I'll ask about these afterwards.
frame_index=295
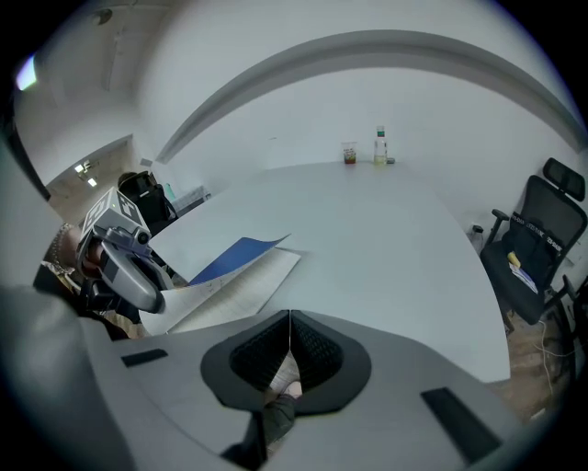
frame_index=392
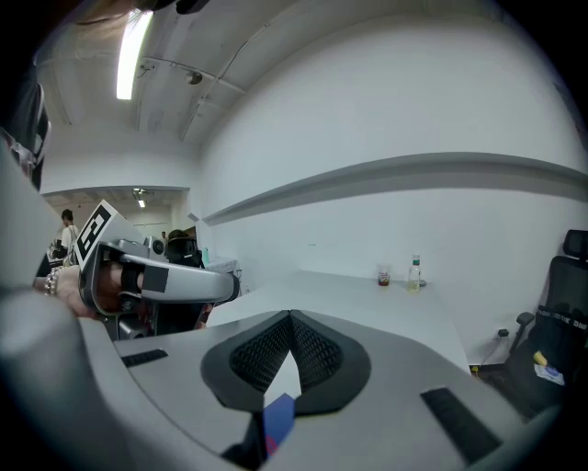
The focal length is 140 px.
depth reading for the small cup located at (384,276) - 71.5 cm
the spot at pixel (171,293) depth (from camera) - 8.1 cm
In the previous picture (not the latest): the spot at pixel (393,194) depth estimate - 33.4 cm
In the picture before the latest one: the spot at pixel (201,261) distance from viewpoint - 26.0 cm
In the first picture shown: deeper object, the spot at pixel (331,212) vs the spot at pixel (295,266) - the spot at pixel (331,212)
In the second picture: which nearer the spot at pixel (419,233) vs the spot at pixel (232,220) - the spot at pixel (419,233)
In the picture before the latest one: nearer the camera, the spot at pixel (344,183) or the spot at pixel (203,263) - the spot at pixel (203,263)
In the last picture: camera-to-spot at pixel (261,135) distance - 116.1 cm
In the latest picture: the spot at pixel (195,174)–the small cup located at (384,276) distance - 321.0 cm
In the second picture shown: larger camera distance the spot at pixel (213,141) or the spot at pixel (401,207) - the spot at pixel (213,141)
